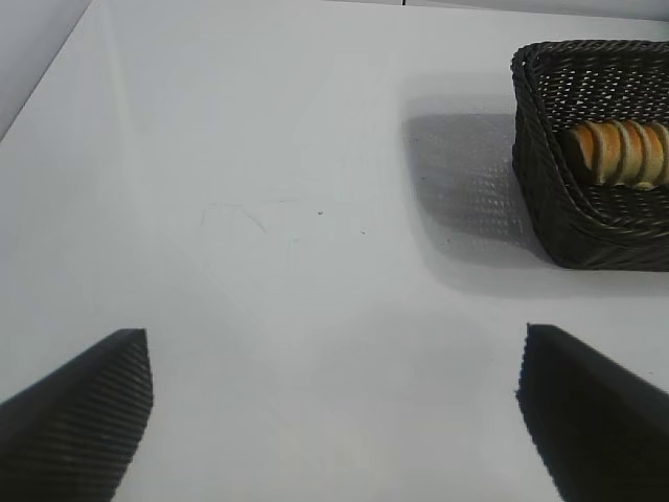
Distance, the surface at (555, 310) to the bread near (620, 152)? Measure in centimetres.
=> 16.6 centimeters
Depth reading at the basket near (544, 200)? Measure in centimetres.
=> 44.5 centimeters
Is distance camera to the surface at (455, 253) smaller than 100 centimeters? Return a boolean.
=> True
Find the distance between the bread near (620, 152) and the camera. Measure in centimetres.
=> 49.2 centimeters
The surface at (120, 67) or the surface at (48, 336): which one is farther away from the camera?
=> The surface at (120, 67)
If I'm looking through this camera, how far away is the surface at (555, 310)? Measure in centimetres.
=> 43.8 centimeters
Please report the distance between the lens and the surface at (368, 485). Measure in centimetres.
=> 35.0 centimeters
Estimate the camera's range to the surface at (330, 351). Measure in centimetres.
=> 40.8 centimeters
